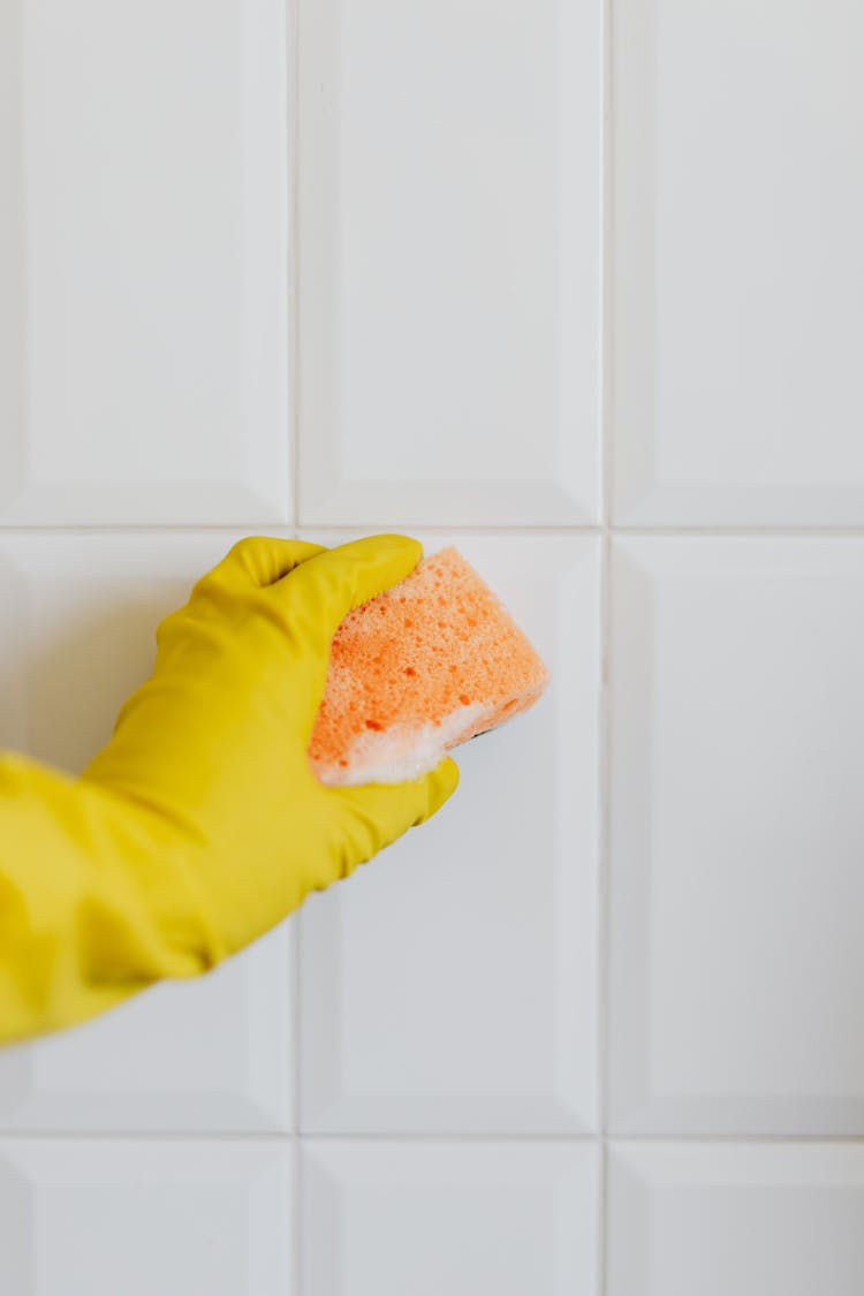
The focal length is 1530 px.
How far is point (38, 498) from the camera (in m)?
0.525
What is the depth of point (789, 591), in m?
0.523
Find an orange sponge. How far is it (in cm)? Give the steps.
Position in the image: (422, 675)
Opposite edges: (318, 774), (499, 603)
Span in pixels = √((499 − 318)² + (774 − 603)²) = 249 px
Real span ≈ 8.0 cm
Depth = focal length × real span ÷ span in pixels = 1530 × 8.0 ÷ 249 = 49.2 cm
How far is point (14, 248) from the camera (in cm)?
51.9
